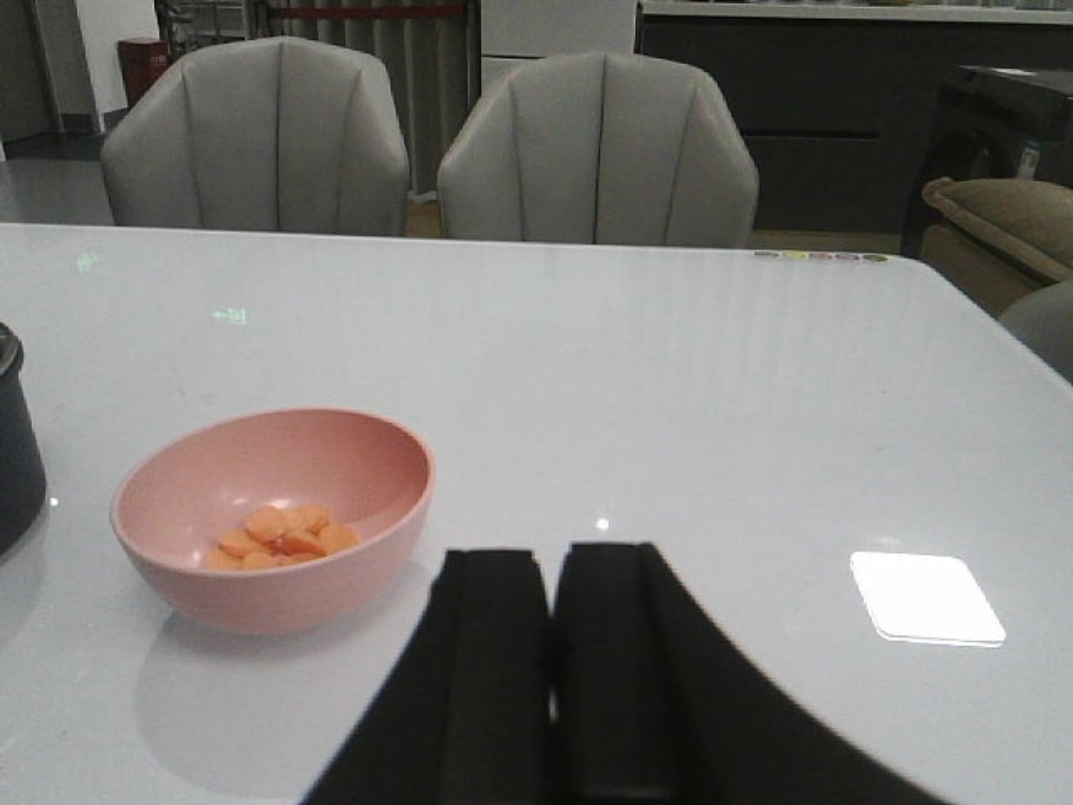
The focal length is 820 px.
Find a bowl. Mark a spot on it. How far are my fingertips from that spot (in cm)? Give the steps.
Where the fingertips would meet: pixel (552, 609), depth: about 11.7 cm
Bowl: pixel (352, 462), depth: about 42.1 cm
Forward = object depth - fingertip depth = 42.1 - 11.7 = 30.4 cm
Right of the fingertips: about -9.4 cm
Down from the fingertips: about 0.8 cm
Distance = sqrt(forward^2 + right^2 + down^2) = sqrt(30.4^2 + (-9.4)^2 + 0.8^2) = 31.8 cm
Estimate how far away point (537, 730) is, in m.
0.076
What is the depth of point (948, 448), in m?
0.520
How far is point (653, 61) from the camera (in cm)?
130.8
